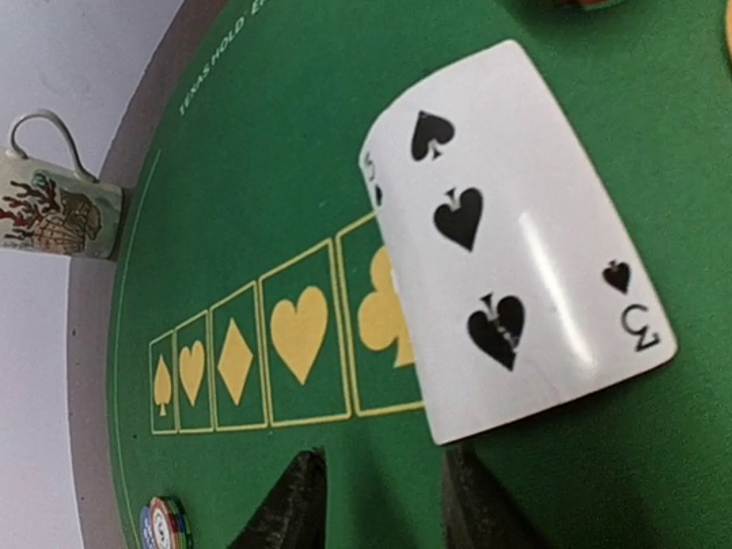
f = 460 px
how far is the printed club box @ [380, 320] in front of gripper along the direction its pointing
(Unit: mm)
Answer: 37 millimetres or so.
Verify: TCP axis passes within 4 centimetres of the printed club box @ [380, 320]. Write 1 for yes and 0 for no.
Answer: 1
